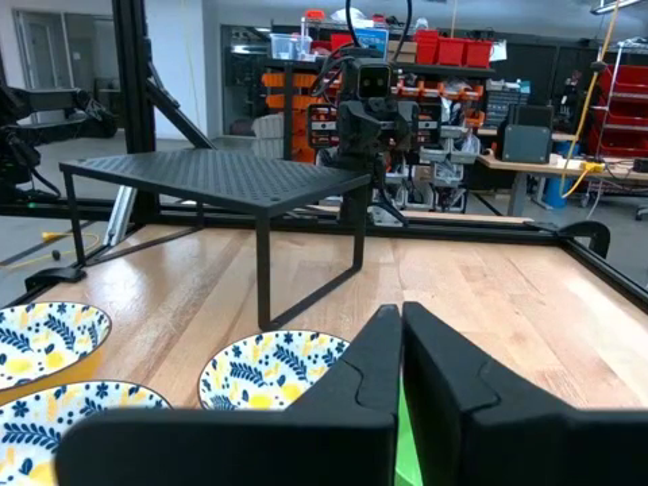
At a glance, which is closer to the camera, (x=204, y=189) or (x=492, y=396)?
(x=492, y=396)

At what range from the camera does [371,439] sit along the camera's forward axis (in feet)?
0.110

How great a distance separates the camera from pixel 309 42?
2.679 meters

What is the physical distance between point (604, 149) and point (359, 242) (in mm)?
4490

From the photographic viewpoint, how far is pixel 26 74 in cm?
446.4

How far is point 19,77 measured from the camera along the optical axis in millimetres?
4465

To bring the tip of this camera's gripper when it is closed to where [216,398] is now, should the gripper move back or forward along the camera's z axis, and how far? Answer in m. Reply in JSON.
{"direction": "forward", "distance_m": 0.195}

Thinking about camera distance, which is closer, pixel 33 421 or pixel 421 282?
pixel 33 421

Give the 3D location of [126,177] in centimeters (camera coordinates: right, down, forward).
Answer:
(-21.3, -7.1, 48.2)

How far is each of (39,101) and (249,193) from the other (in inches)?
20.88

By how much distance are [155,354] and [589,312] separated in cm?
49.1

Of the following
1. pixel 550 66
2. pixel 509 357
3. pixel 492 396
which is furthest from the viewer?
pixel 550 66

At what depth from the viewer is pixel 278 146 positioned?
2.674 metres

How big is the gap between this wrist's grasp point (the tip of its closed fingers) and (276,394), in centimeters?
25.2

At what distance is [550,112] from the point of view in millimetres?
2176

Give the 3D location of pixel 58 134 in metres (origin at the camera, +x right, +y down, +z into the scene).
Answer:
(-0.465, -0.191, 0.787)

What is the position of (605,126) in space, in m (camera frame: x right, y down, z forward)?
(2.695, -1.118, 3.924)

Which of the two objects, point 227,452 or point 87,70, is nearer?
point 227,452

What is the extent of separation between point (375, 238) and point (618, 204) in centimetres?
454.1

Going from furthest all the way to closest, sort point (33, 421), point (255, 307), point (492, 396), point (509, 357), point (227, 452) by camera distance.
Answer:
point (255, 307), point (509, 357), point (33, 421), point (492, 396), point (227, 452)

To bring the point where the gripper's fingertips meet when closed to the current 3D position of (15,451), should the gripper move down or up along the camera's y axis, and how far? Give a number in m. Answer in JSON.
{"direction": "down", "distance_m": 0.106}

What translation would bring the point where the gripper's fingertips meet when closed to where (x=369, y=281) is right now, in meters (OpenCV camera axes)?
(0.043, 0.032, 0.465)

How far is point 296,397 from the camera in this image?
33.1 cm

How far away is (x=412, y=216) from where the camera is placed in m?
0.861

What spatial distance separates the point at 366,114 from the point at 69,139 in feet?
1.954

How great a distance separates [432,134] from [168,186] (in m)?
1.968

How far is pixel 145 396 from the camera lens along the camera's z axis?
27.9 cm
